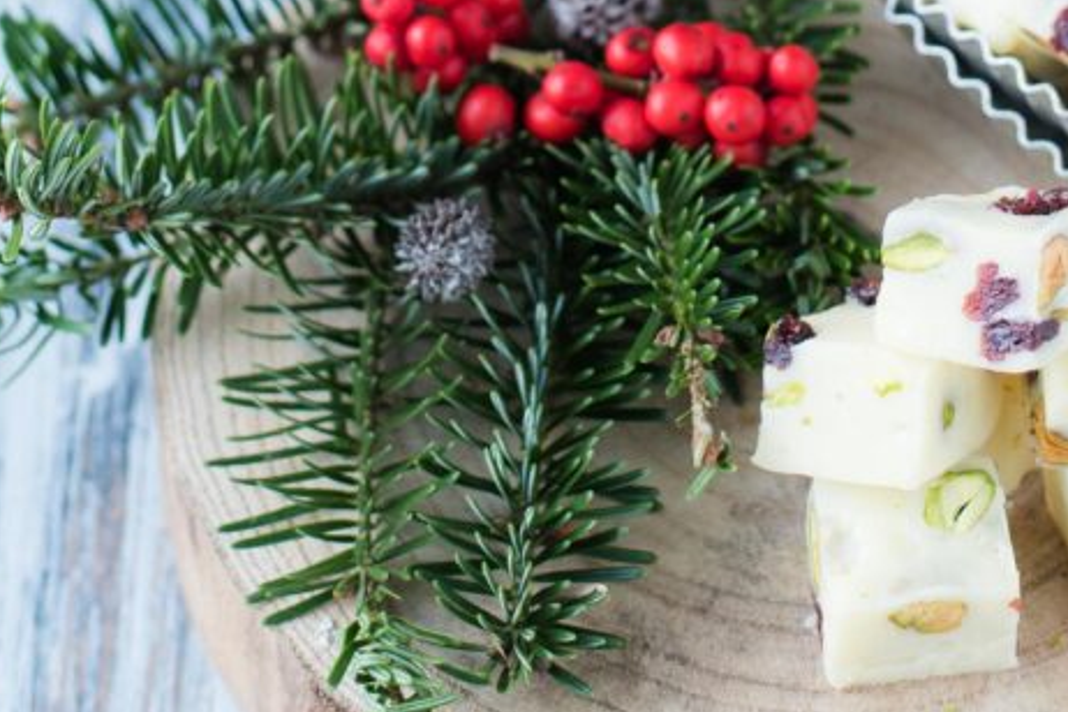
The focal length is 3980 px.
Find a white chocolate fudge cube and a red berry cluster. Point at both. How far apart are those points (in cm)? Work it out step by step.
White chocolate fudge cube: pixel (865, 403), depth ≈ 51.4 cm
Red berry cluster: pixel (683, 93), depth ≈ 53.8 cm
Difference across the image ≈ 4.5 cm
Depth difference = 53.8 - 51.4 = 2.4 cm
Straight-line distance = √(difference across the image² + depth difference²) = √(4.5² + 2.4²) = 5.1 cm
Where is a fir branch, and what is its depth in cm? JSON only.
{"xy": [537, 479], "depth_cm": 52.0}
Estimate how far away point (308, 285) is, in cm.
55.3
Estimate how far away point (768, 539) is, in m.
0.535
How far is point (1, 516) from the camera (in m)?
0.589
